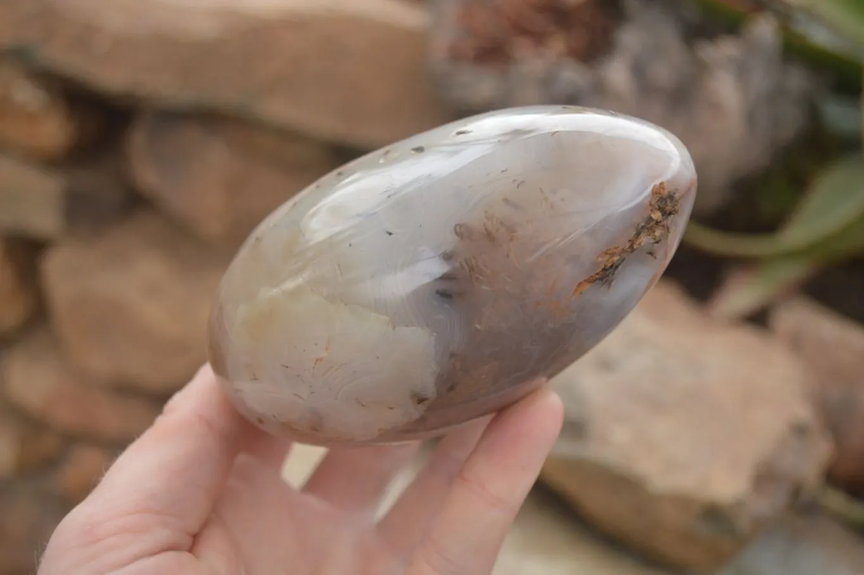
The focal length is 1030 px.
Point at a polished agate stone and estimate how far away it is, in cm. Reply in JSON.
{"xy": [447, 272], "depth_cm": 23.5}
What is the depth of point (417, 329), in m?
0.236
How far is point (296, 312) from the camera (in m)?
0.239
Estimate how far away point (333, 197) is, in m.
0.244
